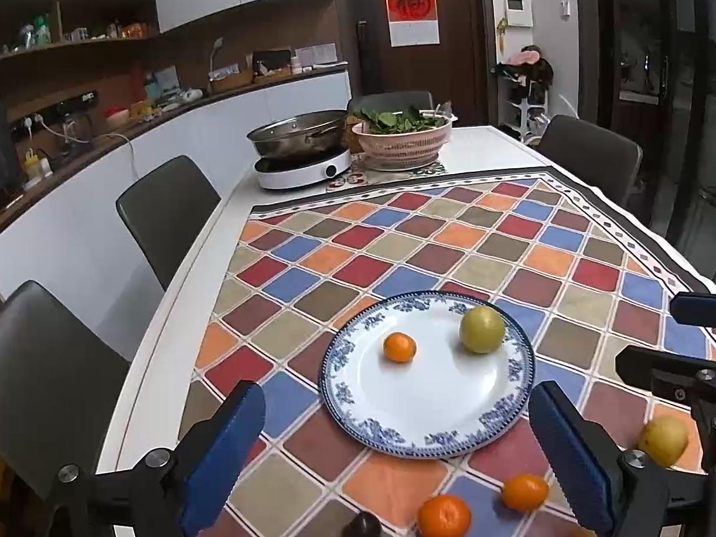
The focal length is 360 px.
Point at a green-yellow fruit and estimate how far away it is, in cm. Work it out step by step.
Position in the image: (481, 328)
Opposite edges: (478, 354), (486, 305)
Size in the image = √((486 - 478)² + (354 - 305)²) = 50 px
Actual size ≈ 5.1 cm
Distance from the camera = focal length × actual size / size in the image = 360 × 5.1 / 50 = 36.7 cm
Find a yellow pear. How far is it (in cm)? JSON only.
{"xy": [662, 441], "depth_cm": 21.8}
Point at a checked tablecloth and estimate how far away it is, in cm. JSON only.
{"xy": [459, 239], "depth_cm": 56.6}
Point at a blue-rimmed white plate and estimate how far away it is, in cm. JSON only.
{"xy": [430, 404], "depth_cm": 32.7}
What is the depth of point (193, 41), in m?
1.544
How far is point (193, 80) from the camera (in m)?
1.696
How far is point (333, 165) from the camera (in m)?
0.793
